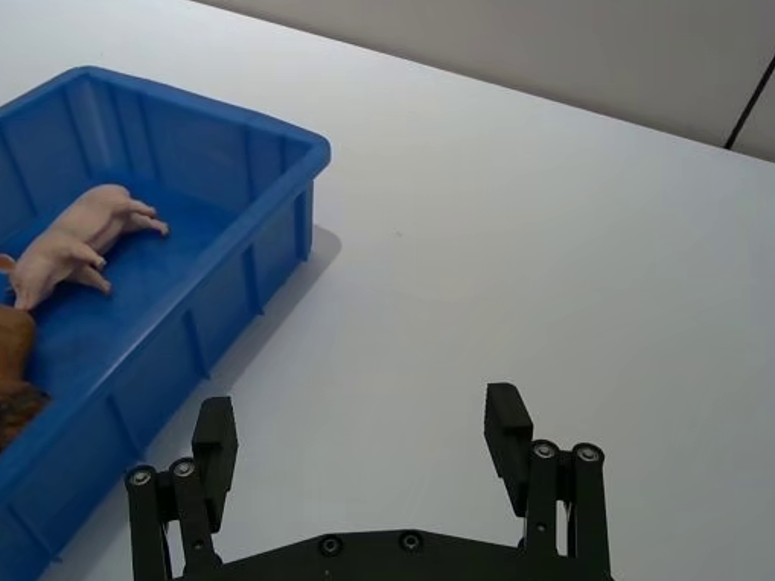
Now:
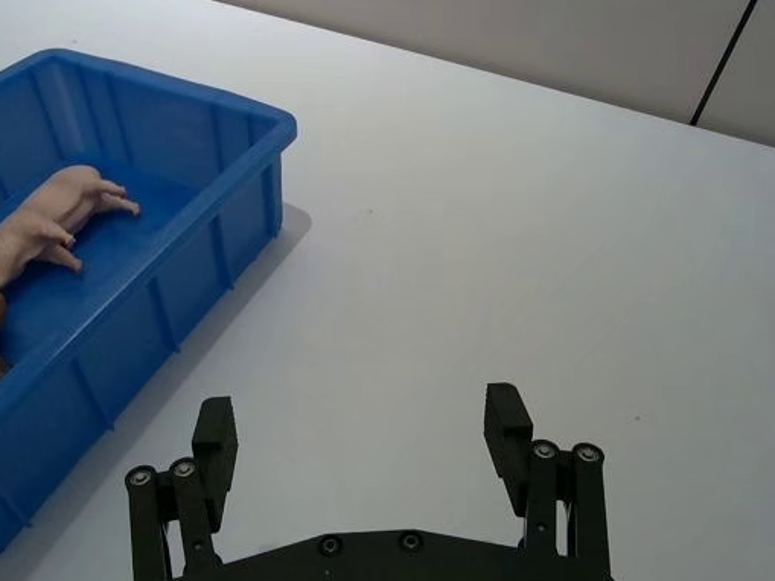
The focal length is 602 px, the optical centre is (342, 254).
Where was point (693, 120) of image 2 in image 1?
[728, 144]
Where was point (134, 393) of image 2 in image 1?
[165, 421]
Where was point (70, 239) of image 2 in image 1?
[101, 261]
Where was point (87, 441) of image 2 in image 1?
[118, 472]
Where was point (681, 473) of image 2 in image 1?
[726, 519]
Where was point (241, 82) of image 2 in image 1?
[268, 99]
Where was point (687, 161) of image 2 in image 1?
[722, 187]
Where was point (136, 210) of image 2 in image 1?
[164, 230]
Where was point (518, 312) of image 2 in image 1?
[553, 343]
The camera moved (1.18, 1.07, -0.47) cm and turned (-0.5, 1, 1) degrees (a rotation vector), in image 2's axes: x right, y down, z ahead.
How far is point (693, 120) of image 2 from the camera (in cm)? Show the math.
In image 1: (728, 144)
Lens distortion: small
With the camera's turn undone = (728, 144) rotated by (0.5, -1, -1) degrees = (712, 133)
Shift in x = 712 - 693 = 19 px
Pixels from centre = 712 - 342 = 370 px
Depth = (focal length * move right - pixels from centre * move ahead) / shift = (602 * 1.18 - 370 * (-0.47)) / 19 = (710.36 - (-173.9)) / 19 = 884.26 / 19 = 46.5 cm
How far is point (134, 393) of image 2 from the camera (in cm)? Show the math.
In image 1: (165, 421)
Lens distortion: small
With the camera's turn undone = (165, 421) rotated by (0.5, -1, -1) degrees = (157, 419)
Shift in y = 419 - 393 = 26 px
Pixels from centre = 419 - 254 = 165 px
Depth = (focal length * move down - pixels from centre * move ahead) / shift = (602 * 1.07 - 165 * (-0.47)) / 26 = (644.14 - (-77.55)) / 26 = 721.69 / 26 = 27.8 cm
